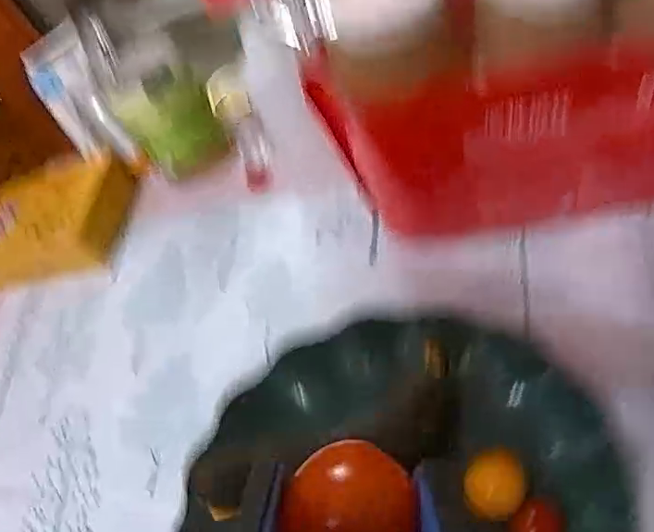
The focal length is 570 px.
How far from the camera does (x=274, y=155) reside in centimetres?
45.2

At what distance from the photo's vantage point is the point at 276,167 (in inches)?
18.03

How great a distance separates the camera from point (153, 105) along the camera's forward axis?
0.411 m

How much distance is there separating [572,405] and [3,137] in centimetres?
153.5

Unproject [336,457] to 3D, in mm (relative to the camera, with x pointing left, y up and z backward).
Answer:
(-2, -39, -110)

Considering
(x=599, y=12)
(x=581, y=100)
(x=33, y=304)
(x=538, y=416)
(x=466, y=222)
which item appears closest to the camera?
(x=599, y=12)

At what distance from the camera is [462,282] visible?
1.117 ft

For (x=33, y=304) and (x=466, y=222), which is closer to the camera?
(x=466, y=222)

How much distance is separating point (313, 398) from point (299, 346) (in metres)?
0.031

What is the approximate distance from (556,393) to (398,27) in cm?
18.6

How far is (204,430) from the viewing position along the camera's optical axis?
1.140 feet

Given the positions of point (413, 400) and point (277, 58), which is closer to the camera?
point (413, 400)

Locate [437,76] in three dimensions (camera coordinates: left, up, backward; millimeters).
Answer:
(-46, 82, -231)

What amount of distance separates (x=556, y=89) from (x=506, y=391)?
0.153m

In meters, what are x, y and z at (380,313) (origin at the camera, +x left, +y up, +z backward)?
(-0.030, -0.027, -0.319)

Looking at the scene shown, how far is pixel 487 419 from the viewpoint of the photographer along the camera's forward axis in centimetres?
27.9

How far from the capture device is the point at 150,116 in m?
0.417

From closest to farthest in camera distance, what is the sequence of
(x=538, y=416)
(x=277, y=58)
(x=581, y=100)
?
(x=581, y=100) → (x=538, y=416) → (x=277, y=58)

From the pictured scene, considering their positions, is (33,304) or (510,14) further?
(33,304)

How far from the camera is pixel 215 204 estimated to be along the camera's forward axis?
463 millimetres

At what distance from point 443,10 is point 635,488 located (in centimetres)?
24.1

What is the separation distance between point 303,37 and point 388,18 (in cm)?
4.1

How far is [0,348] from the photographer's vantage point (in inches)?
18.84
